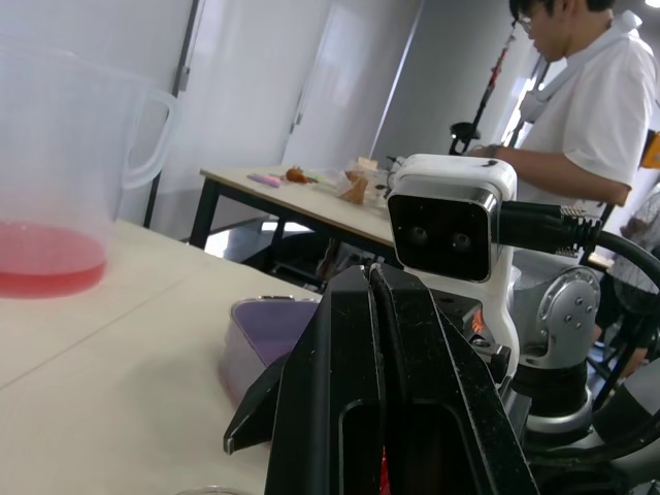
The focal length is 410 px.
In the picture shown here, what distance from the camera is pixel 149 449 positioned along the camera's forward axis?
0.996 ft

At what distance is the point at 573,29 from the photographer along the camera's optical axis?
0.936m

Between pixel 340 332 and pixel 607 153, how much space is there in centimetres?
101.7

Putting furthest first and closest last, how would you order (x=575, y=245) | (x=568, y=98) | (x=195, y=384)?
(x=568, y=98), (x=195, y=384), (x=575, y=245)

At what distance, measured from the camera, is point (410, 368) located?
0.199 ft

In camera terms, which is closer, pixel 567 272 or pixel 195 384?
pixel 567 272

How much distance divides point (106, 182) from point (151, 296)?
0.151 meters

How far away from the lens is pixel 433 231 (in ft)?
0.515

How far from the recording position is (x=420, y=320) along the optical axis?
6.8cm

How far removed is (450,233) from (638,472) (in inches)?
9.83

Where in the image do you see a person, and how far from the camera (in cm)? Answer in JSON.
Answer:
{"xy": [579, 94], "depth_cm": 89.0}

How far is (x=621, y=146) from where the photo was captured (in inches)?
33.78

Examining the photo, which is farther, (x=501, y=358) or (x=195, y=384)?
(x=195, y=384)

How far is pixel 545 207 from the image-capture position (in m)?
0.140

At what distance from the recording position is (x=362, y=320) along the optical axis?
68mm

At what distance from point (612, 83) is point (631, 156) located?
16.4cm

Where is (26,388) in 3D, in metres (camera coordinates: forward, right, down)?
(0.322, -0.246, 0.112)

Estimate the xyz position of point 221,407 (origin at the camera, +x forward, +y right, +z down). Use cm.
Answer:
(37.0, -10.1, 14.6)
